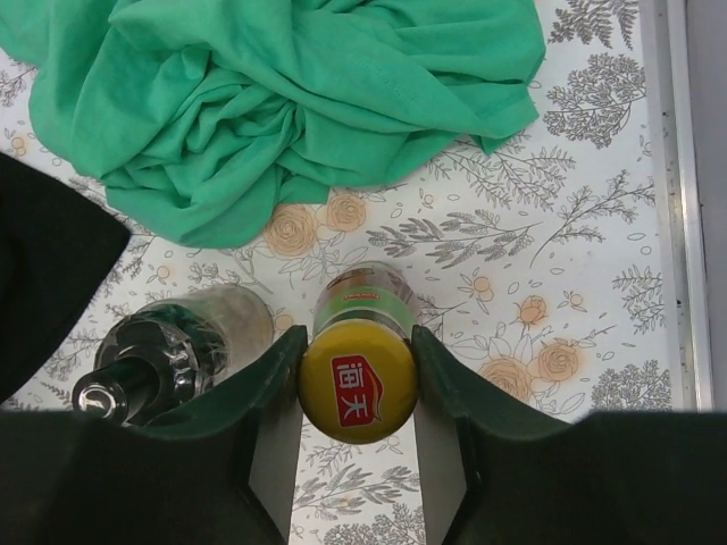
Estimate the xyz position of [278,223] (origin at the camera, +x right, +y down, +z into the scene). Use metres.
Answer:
(-0.059, -0.037, 0.307)

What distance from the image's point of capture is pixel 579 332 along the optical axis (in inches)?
11.76

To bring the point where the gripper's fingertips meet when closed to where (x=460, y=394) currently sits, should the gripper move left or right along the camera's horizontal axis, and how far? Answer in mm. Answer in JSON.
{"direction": "right", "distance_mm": 20}

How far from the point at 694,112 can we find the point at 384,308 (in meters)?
0.279

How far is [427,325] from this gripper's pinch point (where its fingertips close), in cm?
16.3

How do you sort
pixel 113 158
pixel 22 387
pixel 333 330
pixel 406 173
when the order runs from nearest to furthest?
pixel 333 330
pixel 113 158
pixel 406 173
pixel 22 387

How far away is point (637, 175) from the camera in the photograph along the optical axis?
0.949ft

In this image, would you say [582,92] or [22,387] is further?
[22,387]

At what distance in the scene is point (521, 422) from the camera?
6.9 centimetres

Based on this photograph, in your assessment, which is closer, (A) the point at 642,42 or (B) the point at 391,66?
(B) the point at 391,66

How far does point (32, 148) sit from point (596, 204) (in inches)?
15.56

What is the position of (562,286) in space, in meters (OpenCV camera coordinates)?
(0.133, 0.006, 0.297)

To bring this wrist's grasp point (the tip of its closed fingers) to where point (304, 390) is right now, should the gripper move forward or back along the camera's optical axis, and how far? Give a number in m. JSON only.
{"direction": "back", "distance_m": 0.031}

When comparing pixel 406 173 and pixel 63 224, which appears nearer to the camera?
pixel 406 173

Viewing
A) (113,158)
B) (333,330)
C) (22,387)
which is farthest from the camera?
(22,387)

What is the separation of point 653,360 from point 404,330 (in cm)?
23.8

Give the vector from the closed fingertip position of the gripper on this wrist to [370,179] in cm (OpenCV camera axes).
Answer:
(0.6, -7.8, 12.0)

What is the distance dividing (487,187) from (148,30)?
0.706ft

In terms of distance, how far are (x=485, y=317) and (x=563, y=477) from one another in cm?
27.0

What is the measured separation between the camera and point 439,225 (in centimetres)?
30.0

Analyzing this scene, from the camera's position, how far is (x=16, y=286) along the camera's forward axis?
30.3cm

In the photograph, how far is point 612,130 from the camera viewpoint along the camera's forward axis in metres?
0.288

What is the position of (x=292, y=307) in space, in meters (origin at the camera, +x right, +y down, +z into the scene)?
(-0.050, 0.021, 0.311)

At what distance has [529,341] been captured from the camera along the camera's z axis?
301mm

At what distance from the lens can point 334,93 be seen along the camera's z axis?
23.6 centimetres

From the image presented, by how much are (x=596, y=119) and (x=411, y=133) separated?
12.5 centimetres

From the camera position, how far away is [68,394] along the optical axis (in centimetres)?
32.7
